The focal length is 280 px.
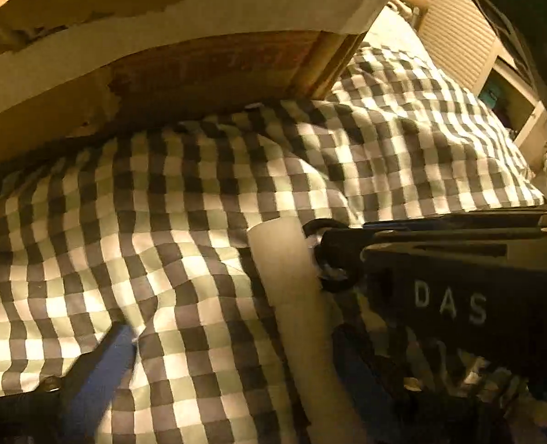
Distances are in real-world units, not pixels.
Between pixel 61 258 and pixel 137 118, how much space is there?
0.076m

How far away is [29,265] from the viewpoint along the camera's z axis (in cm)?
8.6

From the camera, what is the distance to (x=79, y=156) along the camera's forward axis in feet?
0.361

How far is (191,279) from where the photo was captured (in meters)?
0.102

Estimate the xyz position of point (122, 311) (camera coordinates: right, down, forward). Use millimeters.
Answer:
(-55, 32, 89)

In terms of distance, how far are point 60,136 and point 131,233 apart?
63 millimetres

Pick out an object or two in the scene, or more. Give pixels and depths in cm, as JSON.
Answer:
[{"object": "white plastic tube", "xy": [302, 341], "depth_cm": 9.0}, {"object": "brown cardboard box", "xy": [104, 29], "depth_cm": 6.1}]

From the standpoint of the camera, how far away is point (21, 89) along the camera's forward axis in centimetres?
6.1

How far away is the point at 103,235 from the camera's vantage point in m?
0.099

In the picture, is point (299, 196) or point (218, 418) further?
point (299, 196)

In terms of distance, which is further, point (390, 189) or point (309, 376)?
point (390, 189)

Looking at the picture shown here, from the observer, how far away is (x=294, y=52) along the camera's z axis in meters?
0.119

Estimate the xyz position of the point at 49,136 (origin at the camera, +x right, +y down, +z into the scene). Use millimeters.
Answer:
(-101, -44, 97)

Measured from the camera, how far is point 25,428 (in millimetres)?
34

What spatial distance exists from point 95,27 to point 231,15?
0.047 m

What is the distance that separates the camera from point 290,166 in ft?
0.448

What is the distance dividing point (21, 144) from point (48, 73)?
4.9cm

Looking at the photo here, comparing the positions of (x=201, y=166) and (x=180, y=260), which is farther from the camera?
(x=201, y=166)
